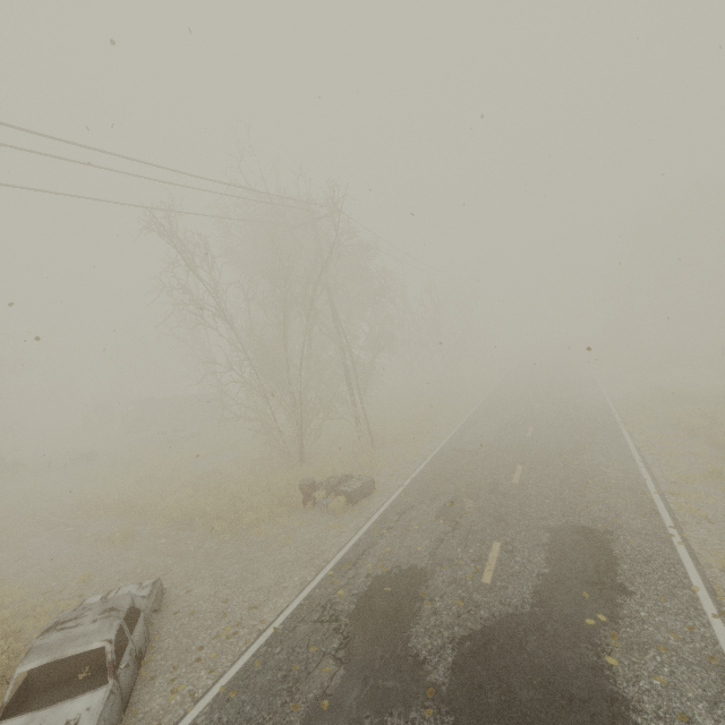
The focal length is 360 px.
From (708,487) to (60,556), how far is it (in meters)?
20.1

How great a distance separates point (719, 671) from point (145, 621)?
983cm

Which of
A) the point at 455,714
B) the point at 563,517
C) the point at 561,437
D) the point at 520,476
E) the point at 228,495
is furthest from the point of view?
the point at 561,437

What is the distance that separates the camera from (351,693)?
5.52 m

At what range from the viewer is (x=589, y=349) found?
11.8ft

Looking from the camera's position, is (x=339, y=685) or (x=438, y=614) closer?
(x=339, y=685)

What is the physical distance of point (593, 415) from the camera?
18172mm

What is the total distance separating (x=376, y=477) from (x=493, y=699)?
30.8ft

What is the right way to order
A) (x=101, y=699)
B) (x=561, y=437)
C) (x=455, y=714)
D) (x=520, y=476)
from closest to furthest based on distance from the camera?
1. (x=455, y=714)
2. (x=101, y=699)
3. (x=520, y=476)
4. (x=561, y=437)

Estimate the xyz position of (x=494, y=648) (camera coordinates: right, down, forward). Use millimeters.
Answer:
(2167, 4697, 5953)

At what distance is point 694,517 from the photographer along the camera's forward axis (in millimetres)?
9195

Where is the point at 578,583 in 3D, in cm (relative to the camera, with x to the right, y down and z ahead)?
(425, 436, 714)

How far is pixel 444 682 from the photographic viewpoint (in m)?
5.49

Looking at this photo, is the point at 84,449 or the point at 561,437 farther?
the point at 84,449

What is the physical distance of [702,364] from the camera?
26.7 m

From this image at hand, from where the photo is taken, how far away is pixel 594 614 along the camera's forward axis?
6.40 metres

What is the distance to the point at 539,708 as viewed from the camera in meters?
4.97

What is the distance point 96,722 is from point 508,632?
6.40 meters

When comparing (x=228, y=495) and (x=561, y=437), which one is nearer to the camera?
(x=228, y=495)

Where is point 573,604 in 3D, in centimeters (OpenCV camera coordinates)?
(388, 444, 666)
